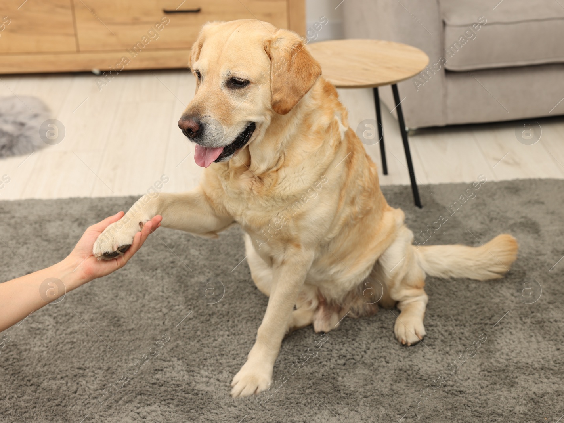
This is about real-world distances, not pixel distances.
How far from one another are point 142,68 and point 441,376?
131 inches

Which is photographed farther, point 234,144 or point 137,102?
point 137,102

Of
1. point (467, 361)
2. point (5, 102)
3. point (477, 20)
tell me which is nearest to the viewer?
point (467, 361)

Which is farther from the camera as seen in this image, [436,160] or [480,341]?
[436,160]

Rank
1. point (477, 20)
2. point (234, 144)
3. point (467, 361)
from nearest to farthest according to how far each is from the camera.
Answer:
1. point (234, 144)
2. point (467, 361)
3. point (477, 20)

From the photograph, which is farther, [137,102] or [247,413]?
[137,102]

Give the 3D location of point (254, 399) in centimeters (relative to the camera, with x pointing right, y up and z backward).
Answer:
(-9, -62, -180)

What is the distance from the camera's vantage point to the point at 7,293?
4.84 feet

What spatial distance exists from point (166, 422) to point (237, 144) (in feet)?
2.92

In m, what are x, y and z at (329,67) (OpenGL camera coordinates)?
(0.22, 0.66, -2.49)

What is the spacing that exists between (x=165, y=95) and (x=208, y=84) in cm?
248

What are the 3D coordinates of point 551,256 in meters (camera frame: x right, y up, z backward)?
(1.19, -0.20, -2.41)

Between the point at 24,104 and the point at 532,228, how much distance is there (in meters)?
3.21

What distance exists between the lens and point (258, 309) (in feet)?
7.08

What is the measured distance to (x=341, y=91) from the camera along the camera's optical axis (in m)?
4.01

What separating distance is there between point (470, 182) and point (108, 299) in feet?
6.42

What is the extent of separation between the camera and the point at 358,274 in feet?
6.46

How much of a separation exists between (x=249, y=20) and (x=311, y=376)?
1.18m

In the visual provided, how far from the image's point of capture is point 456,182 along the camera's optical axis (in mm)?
2995

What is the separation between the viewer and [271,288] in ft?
6.08

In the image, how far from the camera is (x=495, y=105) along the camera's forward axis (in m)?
3.30

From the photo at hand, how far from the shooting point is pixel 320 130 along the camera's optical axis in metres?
1.68

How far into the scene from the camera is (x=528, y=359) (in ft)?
6.34
